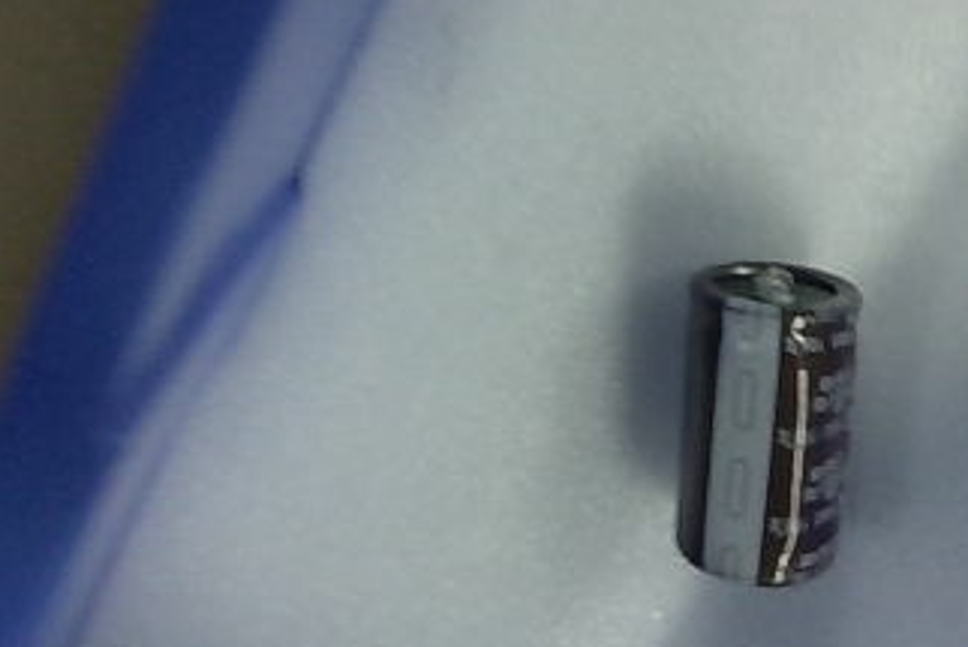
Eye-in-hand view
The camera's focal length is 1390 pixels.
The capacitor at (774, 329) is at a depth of 249mm.
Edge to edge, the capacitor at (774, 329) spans 30mm.
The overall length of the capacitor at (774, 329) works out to 60mm.
